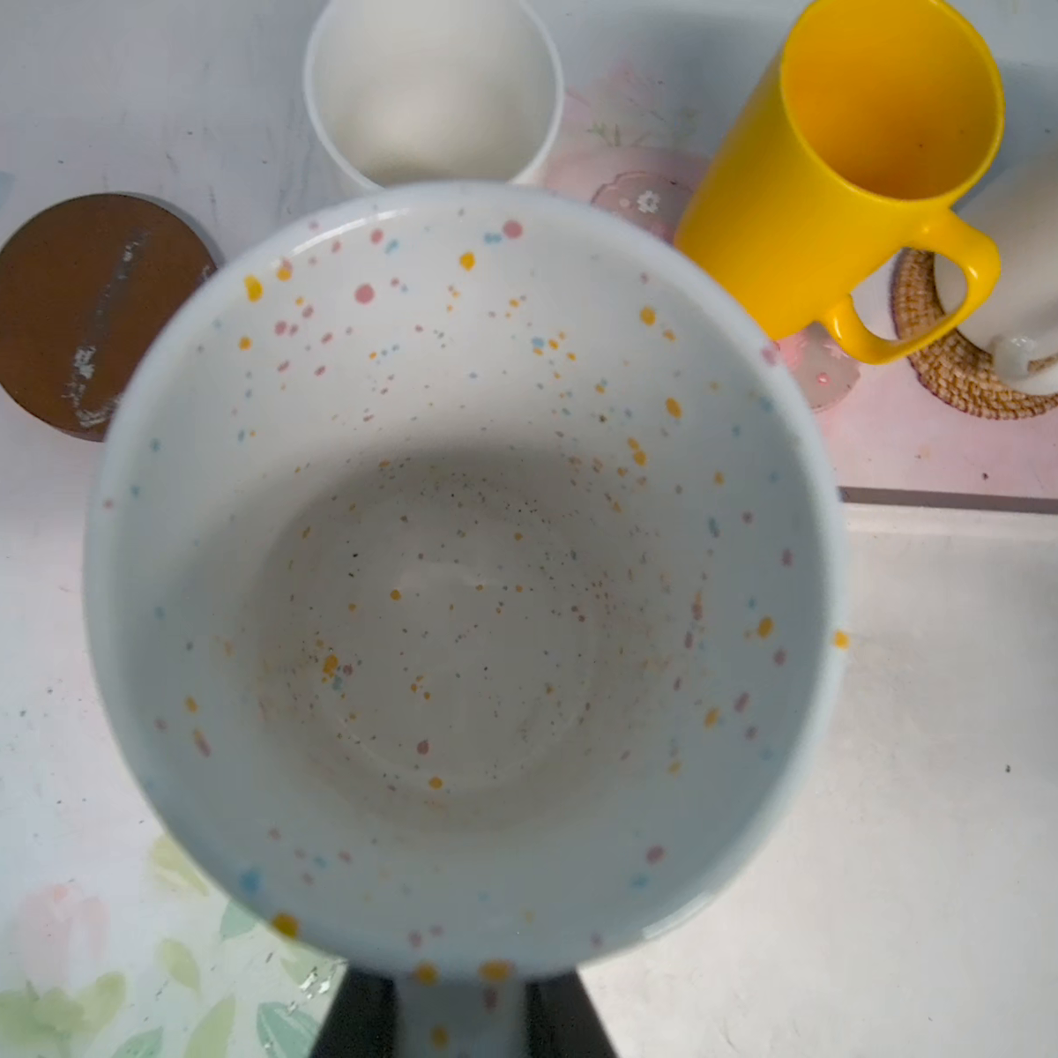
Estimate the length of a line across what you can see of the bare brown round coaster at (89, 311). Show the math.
True span ~ 10.8 cm
Edges: (13, 400), (147, 199)
Apparent span = sqrt((147 - 13)**2 + (400 - 199)**2) = 242 px
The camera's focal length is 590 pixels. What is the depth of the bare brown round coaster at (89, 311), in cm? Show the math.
Depth = focal length * true span / apparent span = 590 * 10.8 / 242 = 26.3 cm
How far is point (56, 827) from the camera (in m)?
0.253
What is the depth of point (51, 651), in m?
0.261
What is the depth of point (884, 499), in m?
0.295
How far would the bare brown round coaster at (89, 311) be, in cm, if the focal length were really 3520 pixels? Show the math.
Depth = focal length * true span / apparent span = 3520 * 10.8 / 242 = 157.1 cm
